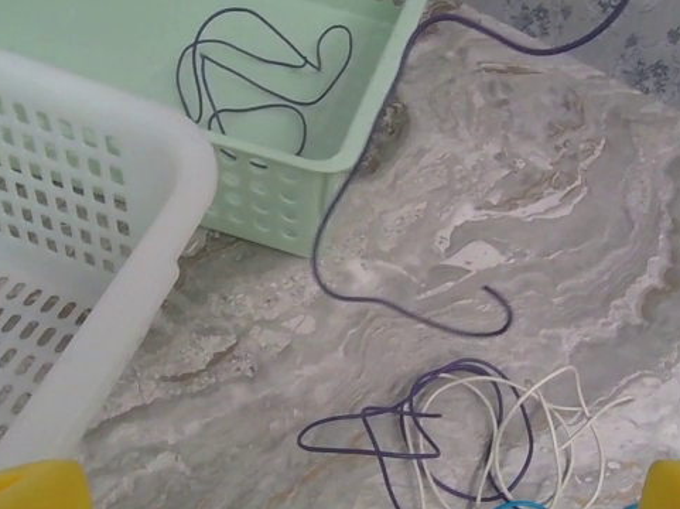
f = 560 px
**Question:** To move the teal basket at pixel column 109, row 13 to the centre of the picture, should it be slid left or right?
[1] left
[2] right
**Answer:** [2]

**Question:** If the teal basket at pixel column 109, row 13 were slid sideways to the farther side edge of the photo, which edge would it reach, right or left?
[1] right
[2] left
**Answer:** [1]

